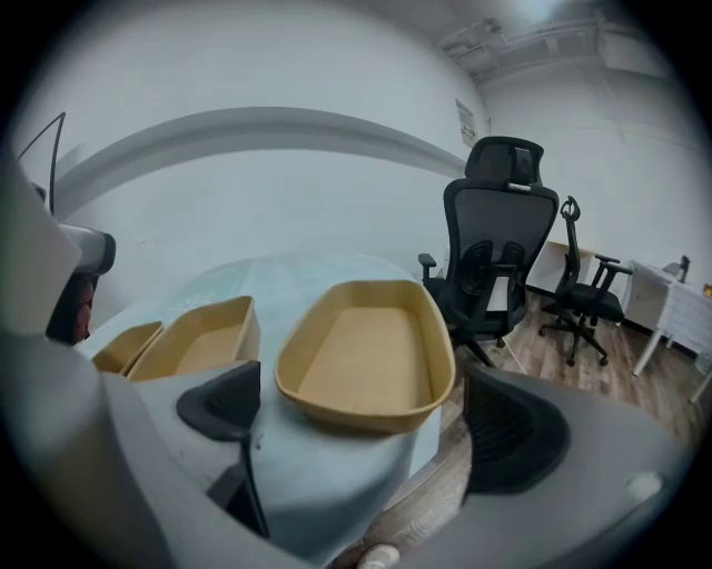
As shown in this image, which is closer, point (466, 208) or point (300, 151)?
point (466, 208)

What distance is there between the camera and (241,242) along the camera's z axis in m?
0.777

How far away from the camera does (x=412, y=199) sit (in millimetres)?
1304

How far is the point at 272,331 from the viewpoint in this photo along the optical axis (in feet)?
0.695

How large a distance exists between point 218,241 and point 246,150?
0.503 meters

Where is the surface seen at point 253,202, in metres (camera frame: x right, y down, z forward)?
(-0.543, -0.429, 0.751)

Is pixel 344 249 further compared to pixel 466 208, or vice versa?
pixel 344 249

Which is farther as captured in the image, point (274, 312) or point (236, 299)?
point (274, 312)

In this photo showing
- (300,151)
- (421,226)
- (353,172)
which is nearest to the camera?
(300,151)

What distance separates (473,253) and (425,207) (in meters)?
0.983

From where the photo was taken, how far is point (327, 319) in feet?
0.639

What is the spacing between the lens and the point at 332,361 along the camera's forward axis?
0.509 ft

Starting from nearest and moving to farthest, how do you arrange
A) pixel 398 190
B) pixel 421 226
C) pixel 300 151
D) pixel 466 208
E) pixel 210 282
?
pixel 210 282, pixel 466 208, pixel 300 151, pixel 398 190, pixel 421 226

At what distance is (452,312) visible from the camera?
2.371 ft

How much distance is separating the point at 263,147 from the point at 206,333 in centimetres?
98.4

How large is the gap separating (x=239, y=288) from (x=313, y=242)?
0.653m

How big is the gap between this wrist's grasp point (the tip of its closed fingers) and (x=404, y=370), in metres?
0.062

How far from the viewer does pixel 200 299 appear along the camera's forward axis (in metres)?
0.336

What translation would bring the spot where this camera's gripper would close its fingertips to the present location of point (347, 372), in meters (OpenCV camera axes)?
(-0.001, 0.027, 0.035)

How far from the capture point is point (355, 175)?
998 millimetres

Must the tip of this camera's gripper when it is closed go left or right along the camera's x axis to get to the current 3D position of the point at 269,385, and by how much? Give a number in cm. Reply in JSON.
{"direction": "left", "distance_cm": 7.4}

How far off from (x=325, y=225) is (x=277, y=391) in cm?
98.9

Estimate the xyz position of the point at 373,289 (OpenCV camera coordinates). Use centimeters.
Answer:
(2.2, 0.7, 22.4)

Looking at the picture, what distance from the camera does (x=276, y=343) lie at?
0.616ft

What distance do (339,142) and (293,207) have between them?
1.735 feet

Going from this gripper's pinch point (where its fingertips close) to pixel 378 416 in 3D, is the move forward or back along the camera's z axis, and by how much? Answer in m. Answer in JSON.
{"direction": "back", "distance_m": 0.037}

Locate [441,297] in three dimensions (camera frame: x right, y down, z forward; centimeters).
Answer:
(41.0, 6.4, 76.4)
